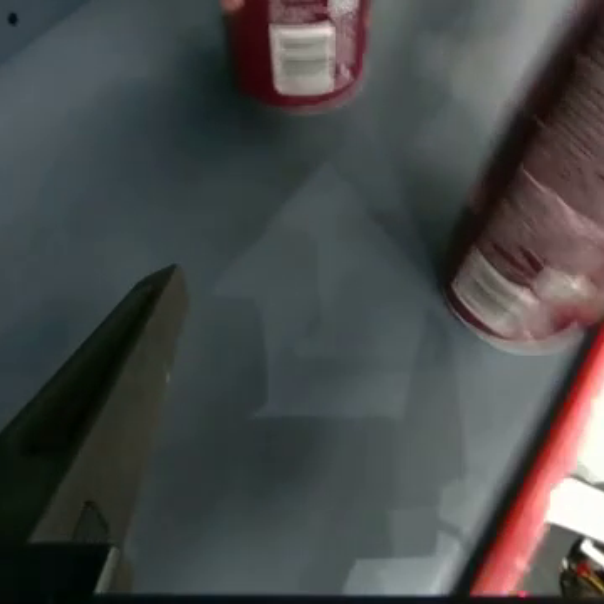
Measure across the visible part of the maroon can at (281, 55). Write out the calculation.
Real size ≈ 5.9 cm
Edge pixels: (230, 55), (364, 55)
Size in pixels = 364 − 230 = 134 px
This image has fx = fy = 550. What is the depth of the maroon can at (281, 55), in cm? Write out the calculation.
Distance = focal length × real size ÷ size in pixels = 550 × 5.9 ÷ 134 = 24.2 cm
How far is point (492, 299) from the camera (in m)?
0.203
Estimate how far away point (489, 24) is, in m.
0.297
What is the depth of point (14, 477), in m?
0.073
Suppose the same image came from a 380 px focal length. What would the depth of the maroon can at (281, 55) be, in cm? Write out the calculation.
Distance = focal length × real size ÷ size in pixels = 380 × 5.9 ÷ 134 = 16.7 cm
